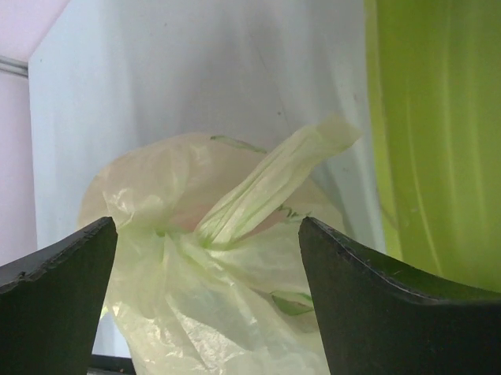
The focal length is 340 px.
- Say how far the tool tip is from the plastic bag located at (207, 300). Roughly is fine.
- I estimate 59 mm.
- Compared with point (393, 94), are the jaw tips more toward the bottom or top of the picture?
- The jaw tips are nearer the bottom of the picture than point (393, 94).
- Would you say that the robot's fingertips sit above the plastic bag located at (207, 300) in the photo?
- Yes.
